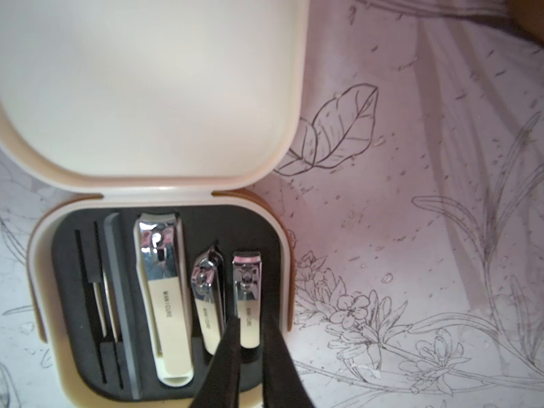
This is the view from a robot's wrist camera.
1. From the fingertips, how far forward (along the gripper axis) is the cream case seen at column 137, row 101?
Around 0.023 m.
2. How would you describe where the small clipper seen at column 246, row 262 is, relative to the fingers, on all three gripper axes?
0.003 m to the left, 0.019 m up, 0.016 m forward.
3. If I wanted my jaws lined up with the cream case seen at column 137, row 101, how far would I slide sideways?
0.041 m to the left.
